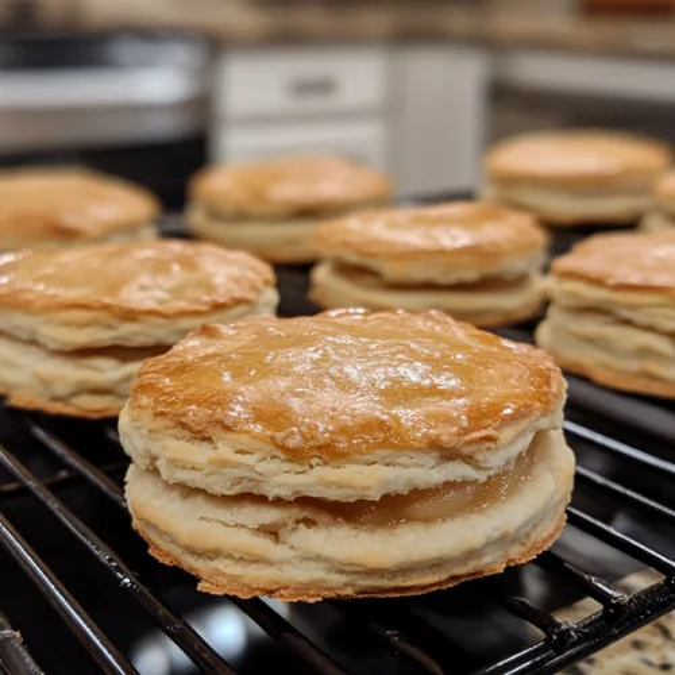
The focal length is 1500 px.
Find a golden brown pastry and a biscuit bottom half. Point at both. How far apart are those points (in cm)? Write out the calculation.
Golden brown pastry: pixel (347, 455), depth: about 27.4 cm
Biscuit bottom half: pixel (358, 531), depth: about 27.9 cm
Offset in the image plane: about 1.5 cm
Depth offset = 27.9 - 27.4 = 0.5 cm
Distance = sqrt(offset in the image plane^2 + depth offset^2) = sqrt(1.5^2 + 0.5^2) = 1.6 cm
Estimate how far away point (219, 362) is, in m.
0.30
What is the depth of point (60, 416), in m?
0.37
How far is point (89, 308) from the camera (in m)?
0.36
